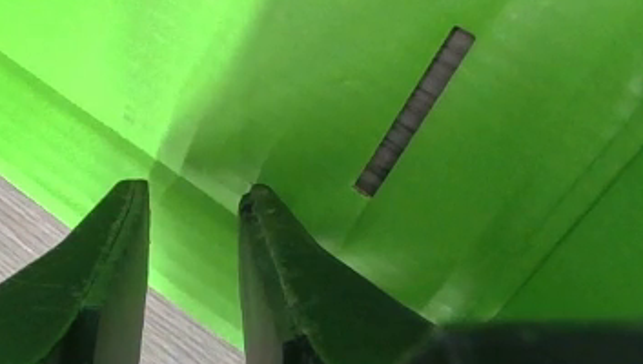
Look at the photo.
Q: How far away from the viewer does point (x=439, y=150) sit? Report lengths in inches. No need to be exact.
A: Point (x=439, y=150) sits about 5 inches away.
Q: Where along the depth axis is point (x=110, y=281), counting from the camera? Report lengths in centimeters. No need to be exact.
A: 9 centimeters.
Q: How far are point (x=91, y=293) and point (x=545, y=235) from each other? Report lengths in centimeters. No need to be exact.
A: Straight line: 7 centimeters.
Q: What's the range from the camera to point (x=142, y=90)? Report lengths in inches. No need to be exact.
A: 6 inches from the camera.
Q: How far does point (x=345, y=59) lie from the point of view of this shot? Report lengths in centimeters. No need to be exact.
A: Estimated at 13 centimeters.
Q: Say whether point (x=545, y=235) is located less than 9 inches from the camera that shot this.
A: Yes.
